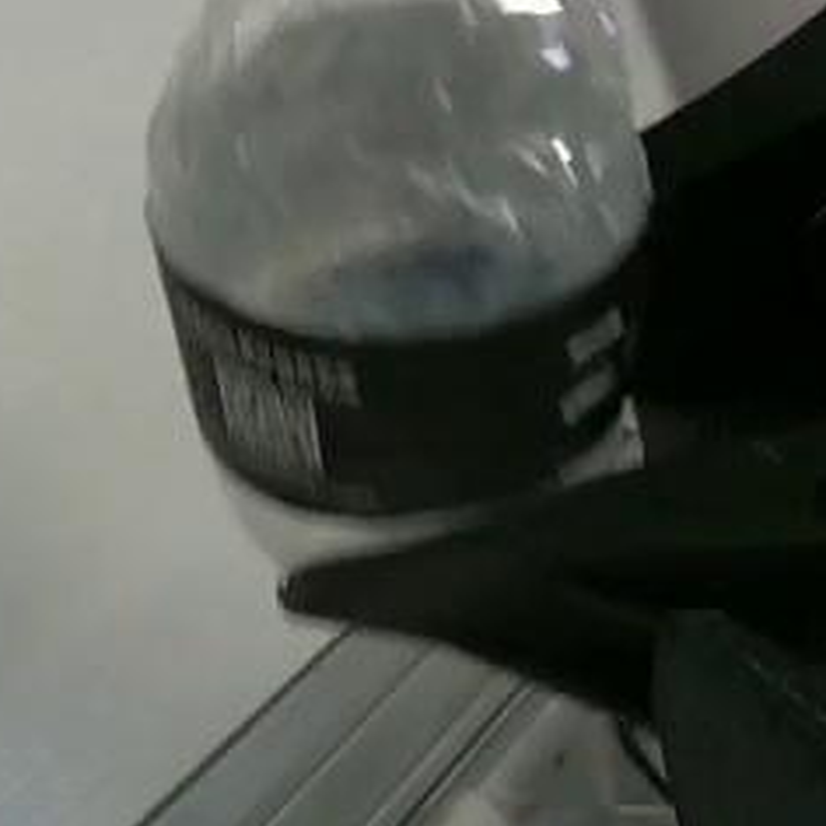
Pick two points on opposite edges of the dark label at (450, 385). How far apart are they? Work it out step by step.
Actual span ≈ 6.2 cm
Edges: (191, 387), (625, 384)
Apparent span = sqrt((625 - 191)^2 + (387 - 384)^2) = 434 px
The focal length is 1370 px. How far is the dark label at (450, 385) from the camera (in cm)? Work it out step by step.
Depth = focal length * actual span / apparent span = 1370 * 6.2 / 434 = 19.6 cm
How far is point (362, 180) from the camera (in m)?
0.16
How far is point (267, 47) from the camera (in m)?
0.16
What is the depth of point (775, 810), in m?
0.11
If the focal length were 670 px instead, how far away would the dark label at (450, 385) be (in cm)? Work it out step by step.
Depth = focal length * actual span / apparent span = 670 * 6.2 / 434 = 9.6 cm
